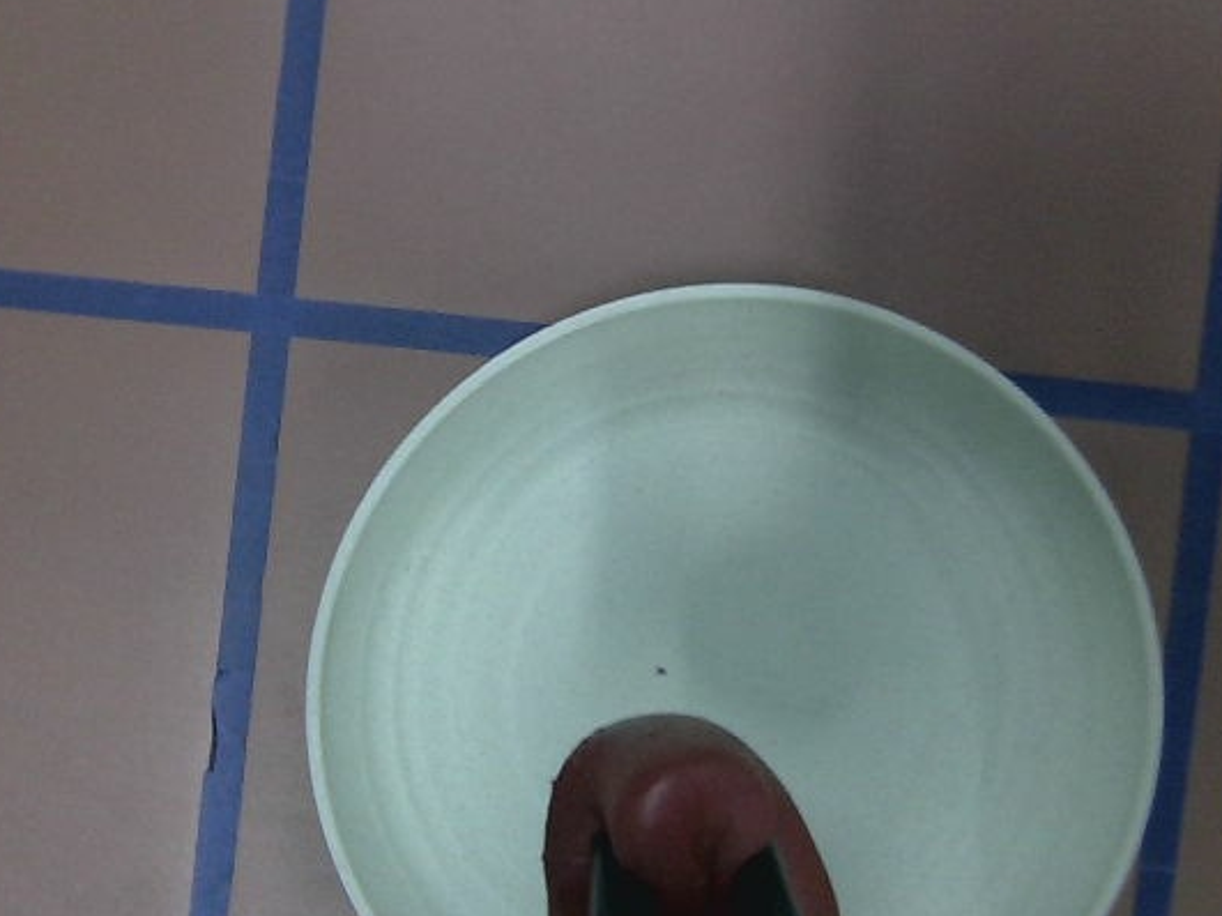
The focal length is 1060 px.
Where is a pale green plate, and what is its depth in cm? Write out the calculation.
Position in the image: (778, 539)
Edge pixels: (312, 651), (1161, 655)
Apparent size = sqrt((1161 - 312)**2 + (655 - 651)**2) = 849 px
True size ~ 19.6 cm
Distance from the camera = focal length * true size / apparent size = 1060 * 19.6 / 849 = 24.5 cm
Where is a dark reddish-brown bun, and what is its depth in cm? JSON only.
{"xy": [666, 806], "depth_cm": 15.1}
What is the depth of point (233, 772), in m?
0.273
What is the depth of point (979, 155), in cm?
26.9
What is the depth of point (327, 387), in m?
0.271
